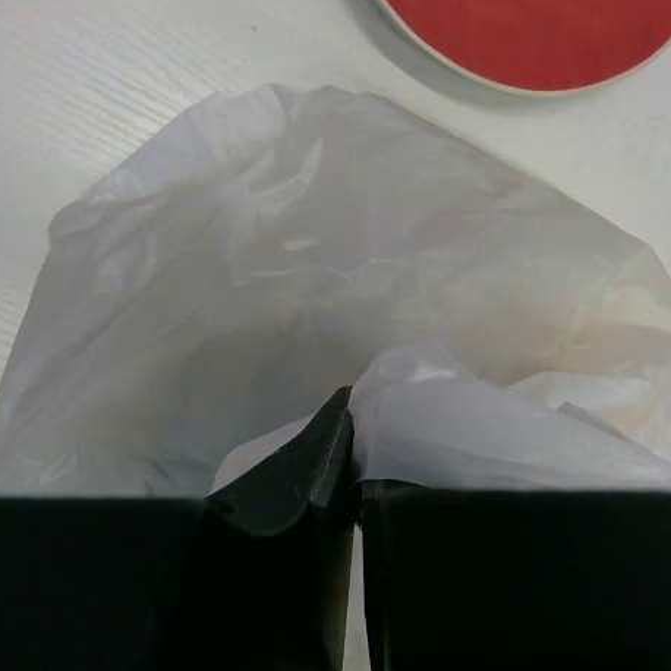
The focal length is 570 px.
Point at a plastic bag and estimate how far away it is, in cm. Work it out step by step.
Position in the image: (364, 254)
Edge pixels: (29, 309), (651, 250)
Apparent span = sqrt((651 - 29)**2 + (309 - 250)**2) = 625 px
Real span ~ 31.1 cm
Depth = focal length * real span / apparent span = 570 * 31.1 / 625 = 28.4 cm
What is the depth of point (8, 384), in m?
0.234
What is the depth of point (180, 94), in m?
0.239
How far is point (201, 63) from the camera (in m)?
0.240
